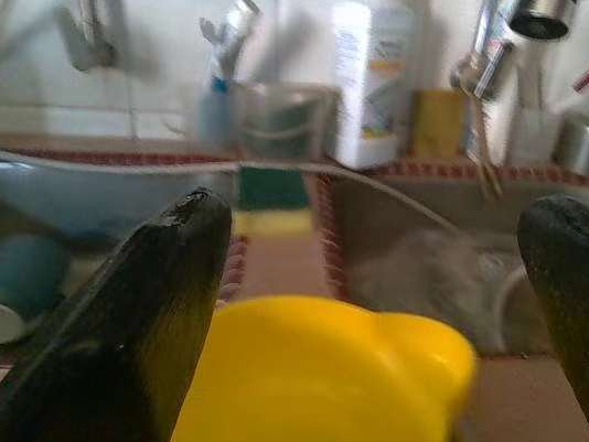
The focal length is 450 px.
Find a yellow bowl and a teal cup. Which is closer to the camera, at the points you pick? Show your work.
Yellow bowl: at (311, 377), depth ≈ 19.5 cm
Teal cup: at (24, 270), depth ≈ 45.3 cm
Depths: 19.5 < 45.3
Closer: yellow bowl
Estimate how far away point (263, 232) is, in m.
0.374
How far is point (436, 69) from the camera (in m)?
0.594
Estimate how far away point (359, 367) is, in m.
0.194
